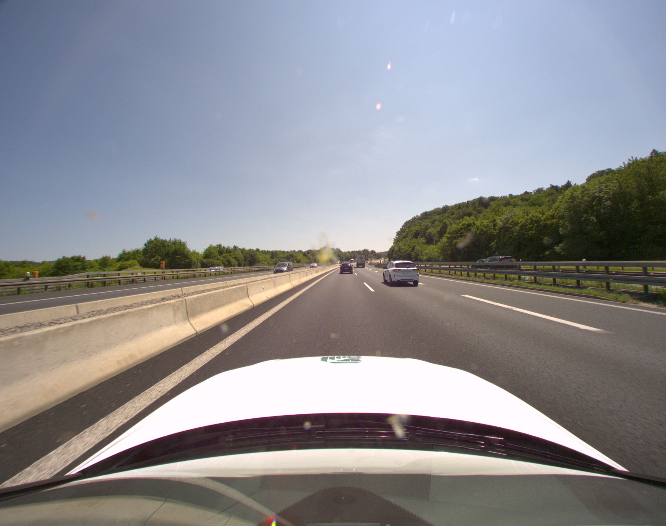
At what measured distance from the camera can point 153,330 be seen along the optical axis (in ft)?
14.5

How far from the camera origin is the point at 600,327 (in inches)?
222

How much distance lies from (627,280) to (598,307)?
344 centimetres

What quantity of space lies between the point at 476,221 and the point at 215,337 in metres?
82.8

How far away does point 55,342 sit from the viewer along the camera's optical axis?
9.63 feet

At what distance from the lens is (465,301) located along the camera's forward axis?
9.35 m

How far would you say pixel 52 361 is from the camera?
2884mm

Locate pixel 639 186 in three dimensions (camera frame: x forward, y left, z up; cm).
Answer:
(3616, -4374, 1075)

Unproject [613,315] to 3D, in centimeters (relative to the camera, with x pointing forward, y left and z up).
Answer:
(679, -752, -146)

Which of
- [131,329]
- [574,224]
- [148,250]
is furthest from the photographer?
[148,250]

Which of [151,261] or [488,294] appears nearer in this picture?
[488,294]

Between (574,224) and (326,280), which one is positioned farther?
(574,224)

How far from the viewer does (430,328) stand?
223 inches

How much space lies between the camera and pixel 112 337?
365 cm

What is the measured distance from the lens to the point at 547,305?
8.49 metres

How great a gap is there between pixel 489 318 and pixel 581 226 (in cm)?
5196

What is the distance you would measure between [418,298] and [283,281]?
7.57m

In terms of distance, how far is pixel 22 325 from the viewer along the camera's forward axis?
4582mm

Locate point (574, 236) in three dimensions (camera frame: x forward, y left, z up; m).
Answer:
(45.61, -43.36, 4.54)

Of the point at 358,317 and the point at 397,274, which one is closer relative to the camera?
the point at 358,317

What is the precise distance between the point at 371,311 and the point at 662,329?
641 centimetres

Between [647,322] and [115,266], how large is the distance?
101862 millimetres

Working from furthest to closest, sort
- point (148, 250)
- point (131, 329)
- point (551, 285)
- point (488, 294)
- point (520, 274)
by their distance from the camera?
point (148, 250) → point (520, 274) → point (551, 285) → point (488, 294) → point (131, 329)
